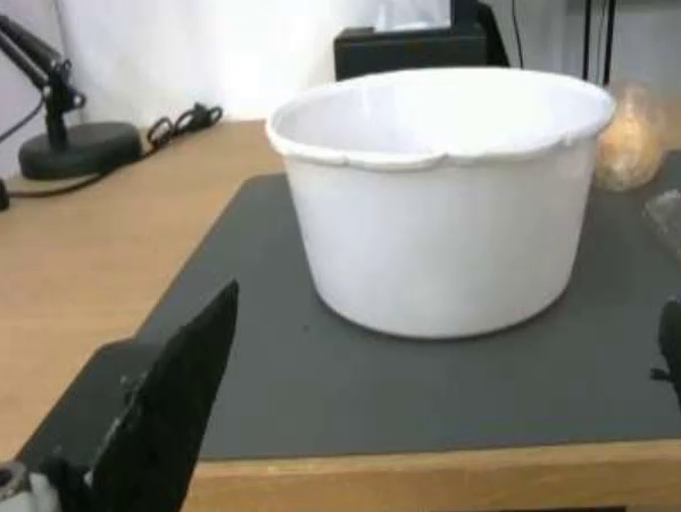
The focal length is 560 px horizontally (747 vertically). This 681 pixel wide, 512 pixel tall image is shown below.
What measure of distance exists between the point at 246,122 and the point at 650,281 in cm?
69.0

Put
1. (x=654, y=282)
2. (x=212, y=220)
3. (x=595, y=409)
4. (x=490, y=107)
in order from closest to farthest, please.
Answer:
1. (x=595, y=409)
2. (x=654, y=282)
3. (x=490, y=107)
4. (x=212, y=220)

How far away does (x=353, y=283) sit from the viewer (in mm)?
343

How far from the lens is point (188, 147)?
81.4 cm

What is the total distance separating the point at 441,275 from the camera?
0.313 m

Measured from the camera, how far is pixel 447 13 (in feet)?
2.540

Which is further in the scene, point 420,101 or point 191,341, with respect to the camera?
point 420,101

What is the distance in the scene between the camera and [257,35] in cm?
89.6

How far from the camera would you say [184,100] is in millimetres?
941

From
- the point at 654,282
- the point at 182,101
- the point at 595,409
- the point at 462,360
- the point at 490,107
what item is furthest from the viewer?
the point at 182,101

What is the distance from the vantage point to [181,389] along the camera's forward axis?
0.101 meters

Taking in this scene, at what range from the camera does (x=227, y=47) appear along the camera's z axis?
909mm

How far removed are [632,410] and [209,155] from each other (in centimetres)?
61.9

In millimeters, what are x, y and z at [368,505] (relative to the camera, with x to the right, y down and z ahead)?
(15, 95, 274)

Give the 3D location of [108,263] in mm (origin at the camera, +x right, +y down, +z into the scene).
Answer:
(-198, 6, 502)

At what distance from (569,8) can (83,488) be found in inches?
125.77

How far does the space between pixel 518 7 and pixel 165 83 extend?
2.427 meters

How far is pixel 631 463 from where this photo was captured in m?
0.242

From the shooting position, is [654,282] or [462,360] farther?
[654,282]

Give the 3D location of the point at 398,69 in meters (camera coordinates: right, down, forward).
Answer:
(0.079, -0.185, 0.752)

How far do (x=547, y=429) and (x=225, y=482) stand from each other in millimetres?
163

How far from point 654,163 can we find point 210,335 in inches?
20.18

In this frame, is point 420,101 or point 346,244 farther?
point 420,101
